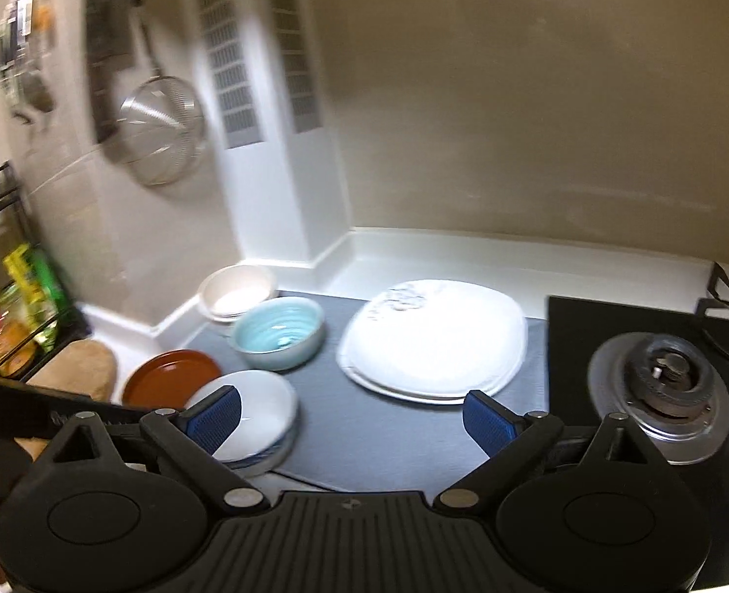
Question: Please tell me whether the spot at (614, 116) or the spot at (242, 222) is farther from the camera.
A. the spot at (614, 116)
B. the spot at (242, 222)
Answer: B.

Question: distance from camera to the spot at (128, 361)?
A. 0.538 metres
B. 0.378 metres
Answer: A.

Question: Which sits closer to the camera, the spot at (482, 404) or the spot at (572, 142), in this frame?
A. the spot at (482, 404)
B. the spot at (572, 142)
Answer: A.

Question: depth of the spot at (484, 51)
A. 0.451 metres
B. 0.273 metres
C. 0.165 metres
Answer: A.

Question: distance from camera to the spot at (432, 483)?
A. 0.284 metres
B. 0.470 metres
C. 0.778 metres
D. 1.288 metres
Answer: A.

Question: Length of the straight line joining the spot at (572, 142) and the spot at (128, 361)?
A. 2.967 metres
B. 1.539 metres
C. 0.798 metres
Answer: C.

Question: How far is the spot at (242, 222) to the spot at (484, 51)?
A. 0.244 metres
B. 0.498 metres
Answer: B.

